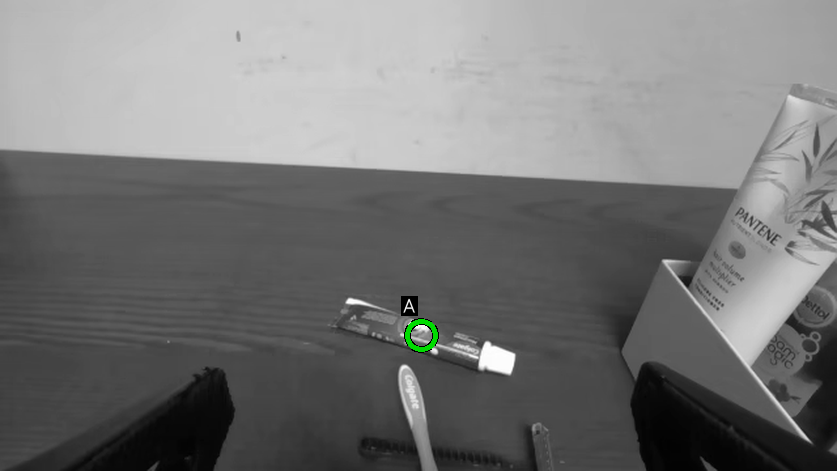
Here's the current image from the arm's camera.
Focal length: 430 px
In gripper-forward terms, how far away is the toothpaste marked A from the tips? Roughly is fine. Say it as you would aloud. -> one hundred eighty-two millimetres
